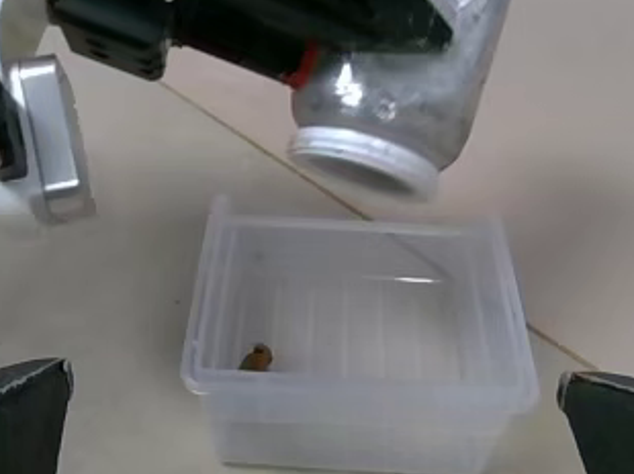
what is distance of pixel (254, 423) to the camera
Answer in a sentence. Measured from the camera, pixel (254, 423) is 24.7 cm away.
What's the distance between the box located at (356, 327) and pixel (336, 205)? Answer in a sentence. In the real scene, the box located at (356, 327) and pixel (336, 205) are separated by 7.6 cm, point to point.
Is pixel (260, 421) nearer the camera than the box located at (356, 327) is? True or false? True.
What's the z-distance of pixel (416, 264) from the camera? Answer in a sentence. Looking through the camera, pixel (416, 264) is about 33.1 cm away.
